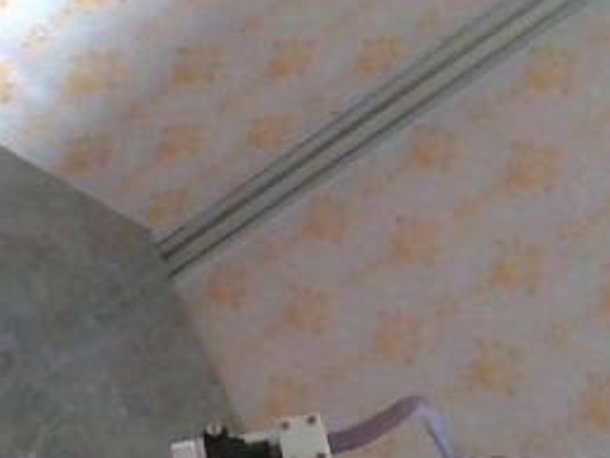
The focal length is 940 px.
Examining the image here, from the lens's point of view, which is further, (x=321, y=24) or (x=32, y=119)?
(x=321, y=24)

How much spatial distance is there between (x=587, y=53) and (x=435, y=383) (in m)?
0.331

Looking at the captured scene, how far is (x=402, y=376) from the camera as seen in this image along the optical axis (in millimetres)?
882

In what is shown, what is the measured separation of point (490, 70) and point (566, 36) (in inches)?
2.81

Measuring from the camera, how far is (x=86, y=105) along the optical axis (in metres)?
0.768

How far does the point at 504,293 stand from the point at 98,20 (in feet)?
1.412

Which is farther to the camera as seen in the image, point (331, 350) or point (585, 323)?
point (331, 350)

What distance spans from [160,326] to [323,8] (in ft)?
1.016

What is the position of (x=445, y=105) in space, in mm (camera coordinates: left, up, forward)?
(-131, 119, 949)

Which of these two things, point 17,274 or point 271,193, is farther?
point 271,193

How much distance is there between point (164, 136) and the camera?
852 millimetres

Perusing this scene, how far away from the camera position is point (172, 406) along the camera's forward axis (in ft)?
2.448

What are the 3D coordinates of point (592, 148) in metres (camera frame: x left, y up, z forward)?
(-0.249, 0.070, 0.884)

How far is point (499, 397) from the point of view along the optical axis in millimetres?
844

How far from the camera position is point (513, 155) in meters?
0.908

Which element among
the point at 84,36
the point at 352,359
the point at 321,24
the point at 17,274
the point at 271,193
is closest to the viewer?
the point at 17,274

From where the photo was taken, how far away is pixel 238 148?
0.922m

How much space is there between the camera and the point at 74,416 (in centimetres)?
59.3

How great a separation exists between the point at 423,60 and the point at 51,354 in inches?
19.47

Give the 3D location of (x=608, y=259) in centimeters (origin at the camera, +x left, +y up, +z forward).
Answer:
(-25.3, -2.7, 84.9)

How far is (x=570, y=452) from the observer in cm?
81.0

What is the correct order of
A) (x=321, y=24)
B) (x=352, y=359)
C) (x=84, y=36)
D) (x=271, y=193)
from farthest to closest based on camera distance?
(x=271, y=193) > (x=352, y=359) > (x=321, y=24) > (x=84, y=36)

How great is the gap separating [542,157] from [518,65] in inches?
3.84
